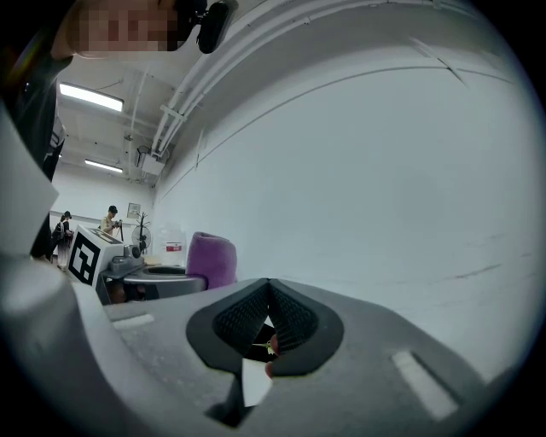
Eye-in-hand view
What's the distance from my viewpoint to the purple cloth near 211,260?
152 mm
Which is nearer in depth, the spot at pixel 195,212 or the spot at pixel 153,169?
the spot at pixel 195,212
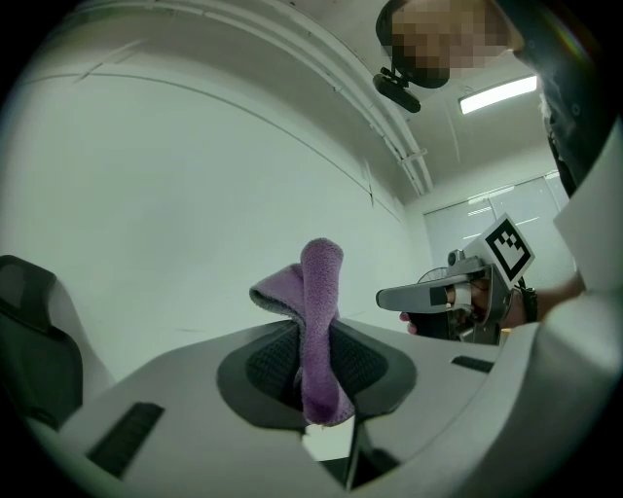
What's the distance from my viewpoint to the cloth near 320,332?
94 mm
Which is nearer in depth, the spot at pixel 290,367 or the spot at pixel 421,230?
the spot at pixel 290,367
